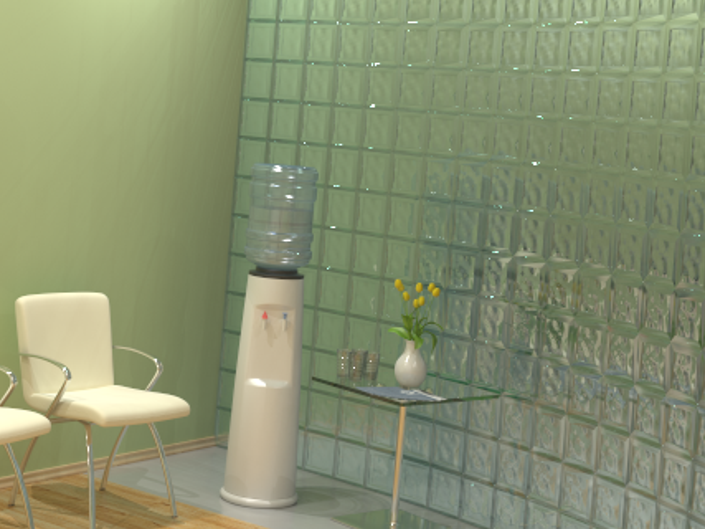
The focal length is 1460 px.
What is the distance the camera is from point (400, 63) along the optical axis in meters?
6.82

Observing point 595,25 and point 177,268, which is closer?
point 595,25

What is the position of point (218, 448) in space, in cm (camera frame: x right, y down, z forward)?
(-69, 94, 757)

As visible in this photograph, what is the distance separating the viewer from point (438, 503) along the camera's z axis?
264 inches

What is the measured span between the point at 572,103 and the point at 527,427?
4.53 ft

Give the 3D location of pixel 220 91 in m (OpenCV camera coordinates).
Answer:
(-0.67, -0.87, 7.33)

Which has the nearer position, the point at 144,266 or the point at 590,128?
the point at 590,128

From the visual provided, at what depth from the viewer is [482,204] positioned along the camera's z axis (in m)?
6.49

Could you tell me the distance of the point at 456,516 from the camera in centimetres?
662

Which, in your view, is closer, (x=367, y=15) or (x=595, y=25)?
(x=595, y=25)

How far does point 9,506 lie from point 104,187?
4.95 feet

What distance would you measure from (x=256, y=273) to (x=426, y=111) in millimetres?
1091

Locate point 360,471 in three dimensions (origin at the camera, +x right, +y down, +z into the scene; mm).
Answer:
(36, 979, 7034)

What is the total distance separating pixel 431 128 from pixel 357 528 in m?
1.82

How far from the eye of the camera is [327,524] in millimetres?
6348

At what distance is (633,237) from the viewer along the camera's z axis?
5.77m

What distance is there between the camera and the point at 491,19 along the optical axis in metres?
6.44

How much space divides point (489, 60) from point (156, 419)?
6.97 feet

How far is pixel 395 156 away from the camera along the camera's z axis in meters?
6.85

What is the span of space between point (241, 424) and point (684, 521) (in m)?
2.02

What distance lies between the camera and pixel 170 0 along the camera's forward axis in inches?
273
